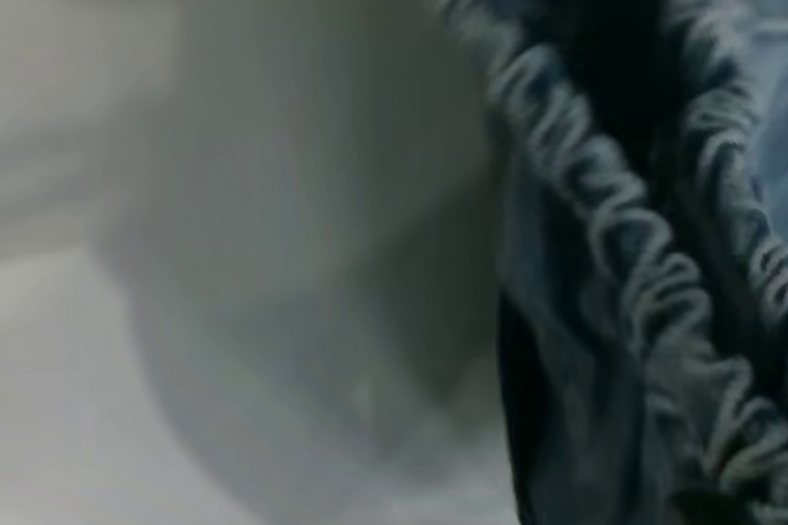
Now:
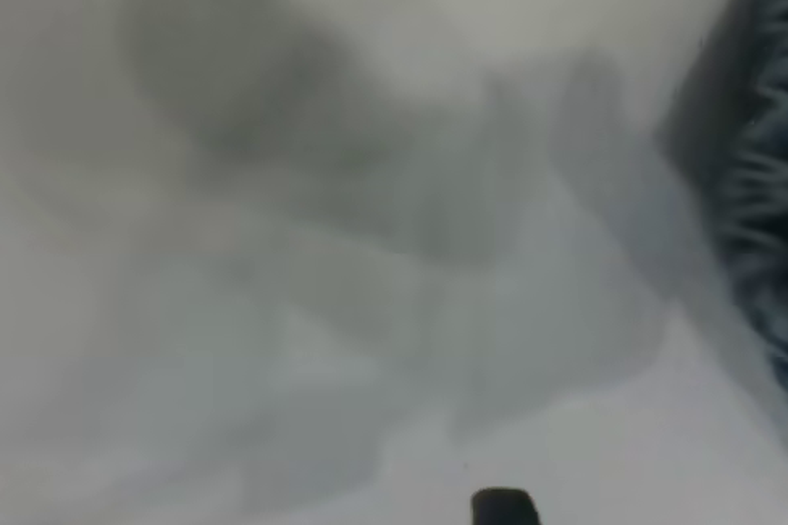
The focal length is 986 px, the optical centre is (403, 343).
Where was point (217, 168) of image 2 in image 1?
out of view
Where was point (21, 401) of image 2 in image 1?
out of view
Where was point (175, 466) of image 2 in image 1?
out of view
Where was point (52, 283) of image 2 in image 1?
out of view
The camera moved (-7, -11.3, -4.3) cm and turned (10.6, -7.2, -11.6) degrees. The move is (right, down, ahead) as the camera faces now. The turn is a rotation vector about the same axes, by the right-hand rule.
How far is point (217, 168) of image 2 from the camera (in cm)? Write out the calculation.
Match in image 1: out of view, so can't triangulate
Depth ≈ 13.1 cm
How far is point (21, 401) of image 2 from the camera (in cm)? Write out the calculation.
Match in image 1: out of view, so can't triangulate
Depth ≈ 13.6 cm
